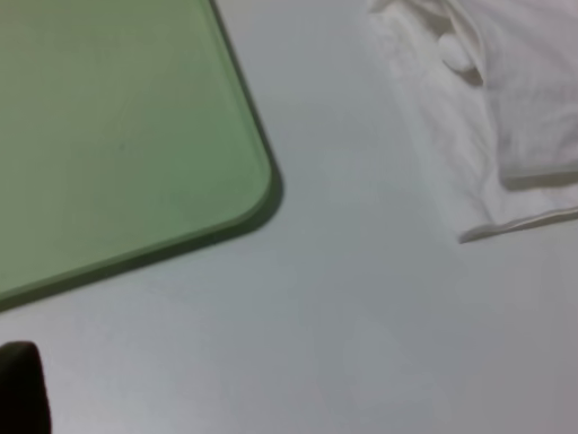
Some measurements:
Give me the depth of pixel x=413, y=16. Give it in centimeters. 48.5
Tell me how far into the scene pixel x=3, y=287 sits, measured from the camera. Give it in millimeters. 401
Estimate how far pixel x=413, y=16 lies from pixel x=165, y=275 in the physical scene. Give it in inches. 9.9
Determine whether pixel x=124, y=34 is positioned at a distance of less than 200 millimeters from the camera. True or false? false
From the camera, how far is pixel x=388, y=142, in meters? 0.433
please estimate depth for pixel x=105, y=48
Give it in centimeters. 49.5
